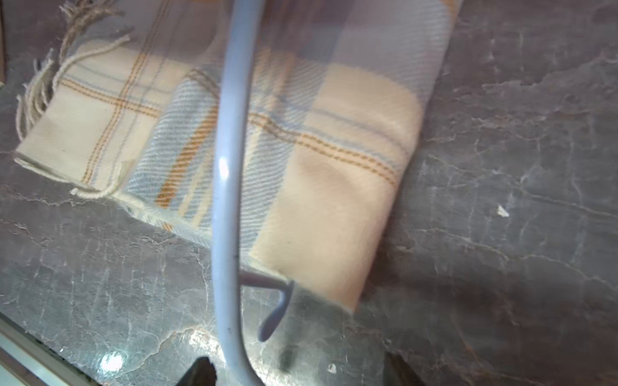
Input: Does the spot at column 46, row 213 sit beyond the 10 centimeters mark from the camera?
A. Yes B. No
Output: A
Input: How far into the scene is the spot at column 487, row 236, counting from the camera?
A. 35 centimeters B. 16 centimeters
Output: B
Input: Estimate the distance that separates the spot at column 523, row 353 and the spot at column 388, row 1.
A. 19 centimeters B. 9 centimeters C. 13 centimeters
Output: A
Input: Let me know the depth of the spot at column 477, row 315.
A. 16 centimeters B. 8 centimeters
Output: A
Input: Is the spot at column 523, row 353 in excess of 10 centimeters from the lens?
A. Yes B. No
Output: A
